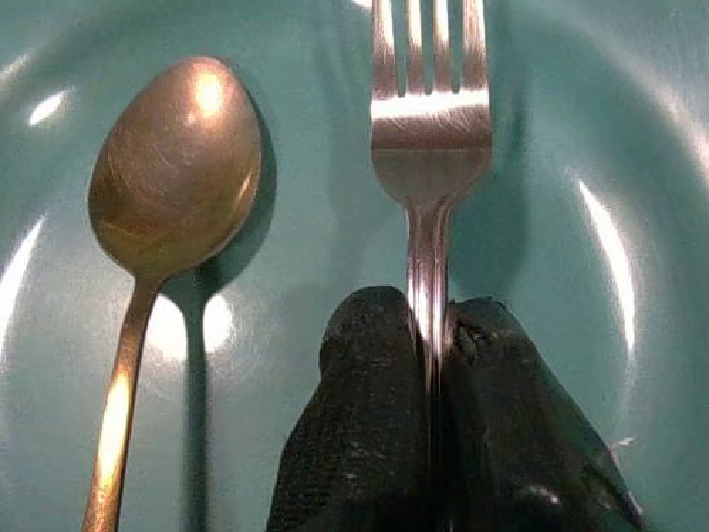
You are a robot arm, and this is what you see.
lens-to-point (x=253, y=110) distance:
12.9cm
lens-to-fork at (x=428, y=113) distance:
10.5cm
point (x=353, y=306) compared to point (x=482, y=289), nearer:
Point (x=353, y=306)
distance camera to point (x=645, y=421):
10.1cm
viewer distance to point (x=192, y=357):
11.4cm
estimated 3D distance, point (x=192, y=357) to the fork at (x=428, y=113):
6.4cm
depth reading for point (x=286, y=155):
12.5cm
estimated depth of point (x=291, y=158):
12.5cm
